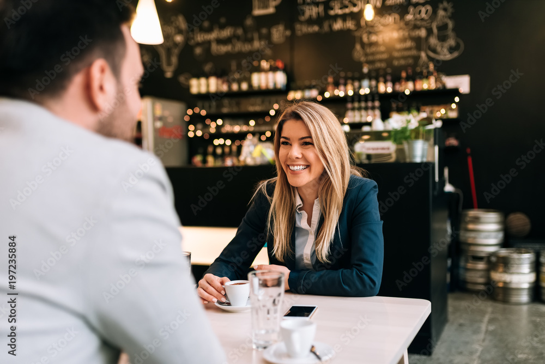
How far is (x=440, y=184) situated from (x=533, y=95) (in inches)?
97.1

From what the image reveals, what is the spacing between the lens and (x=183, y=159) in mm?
6691

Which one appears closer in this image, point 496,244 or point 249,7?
point 496,244

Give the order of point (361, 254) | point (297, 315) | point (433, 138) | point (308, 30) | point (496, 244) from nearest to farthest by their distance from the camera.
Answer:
point (297, 315), point (361, 254), point (433, 138), point (496, 244), point (308, 30)

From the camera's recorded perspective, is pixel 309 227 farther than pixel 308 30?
No

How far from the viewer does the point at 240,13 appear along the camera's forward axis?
253 inches

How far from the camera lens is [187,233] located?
3.53 m

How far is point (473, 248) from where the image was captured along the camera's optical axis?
4.51 m

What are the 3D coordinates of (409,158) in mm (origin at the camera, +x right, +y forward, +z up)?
(886, 2949, 150)

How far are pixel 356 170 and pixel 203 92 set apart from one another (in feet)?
15.1

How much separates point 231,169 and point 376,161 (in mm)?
1031

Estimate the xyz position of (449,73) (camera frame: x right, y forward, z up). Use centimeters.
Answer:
(203, 522, 124)

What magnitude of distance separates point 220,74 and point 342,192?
495 centimetres

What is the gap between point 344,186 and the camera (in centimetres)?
188

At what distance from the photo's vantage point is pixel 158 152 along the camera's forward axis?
247 inches

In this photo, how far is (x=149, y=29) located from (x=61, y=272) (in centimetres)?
256

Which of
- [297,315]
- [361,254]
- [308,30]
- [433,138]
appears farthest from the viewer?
[308,30]

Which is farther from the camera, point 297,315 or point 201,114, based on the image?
point 201,114

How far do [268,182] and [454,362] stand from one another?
5.77ft

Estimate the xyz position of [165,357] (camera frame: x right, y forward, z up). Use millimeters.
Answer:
(-132, 563, -217)

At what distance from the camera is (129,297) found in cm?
53

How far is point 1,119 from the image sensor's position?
1.88 feet

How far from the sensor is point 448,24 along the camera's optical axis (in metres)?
5.22
